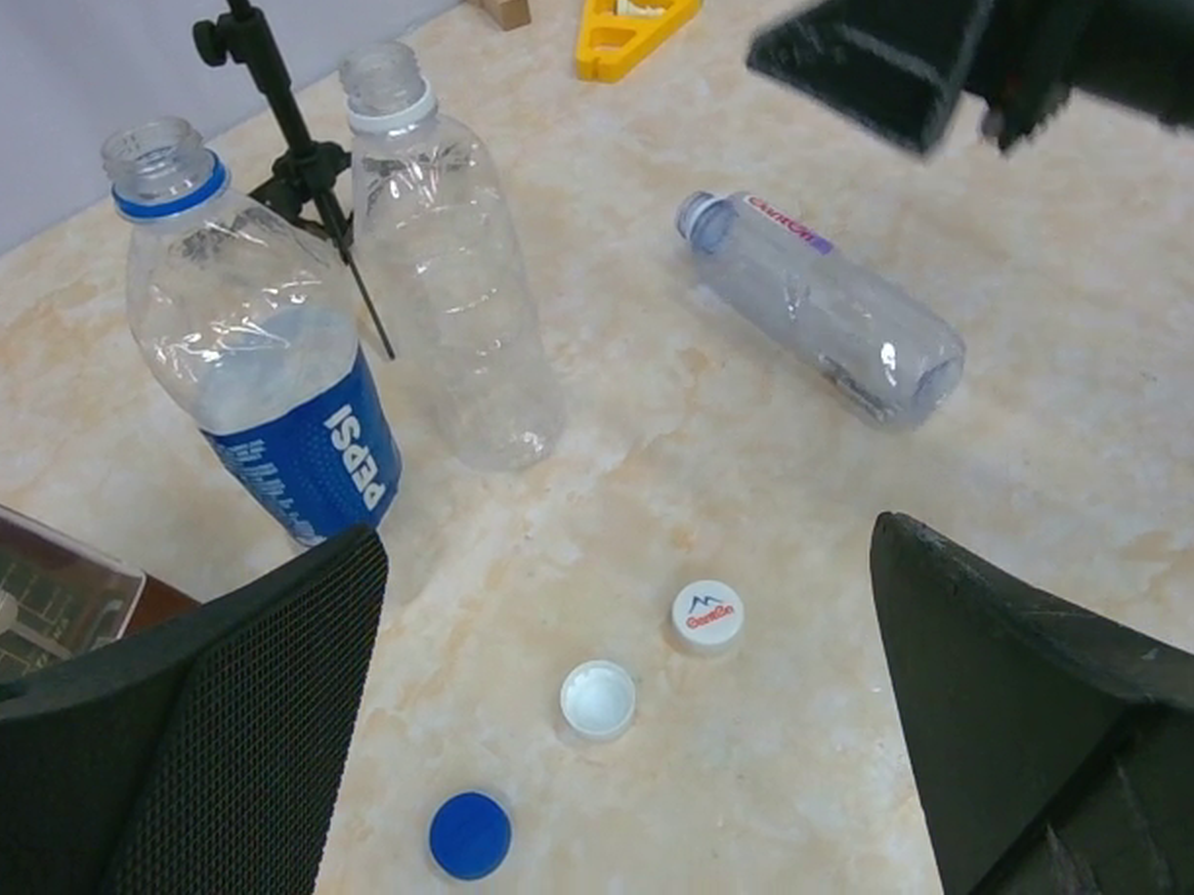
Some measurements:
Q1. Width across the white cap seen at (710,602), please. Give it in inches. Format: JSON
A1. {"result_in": 1.2}

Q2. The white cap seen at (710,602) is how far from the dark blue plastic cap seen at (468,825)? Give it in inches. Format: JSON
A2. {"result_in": 5.2}

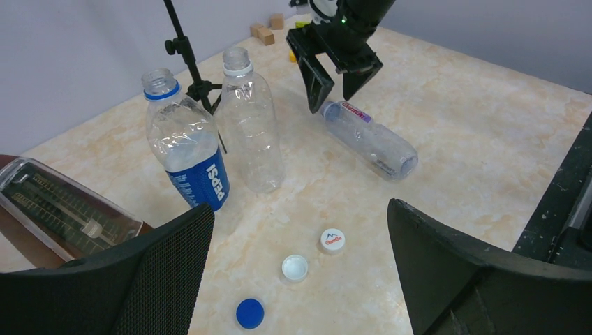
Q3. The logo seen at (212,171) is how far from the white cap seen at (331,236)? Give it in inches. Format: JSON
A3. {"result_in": 6.7}

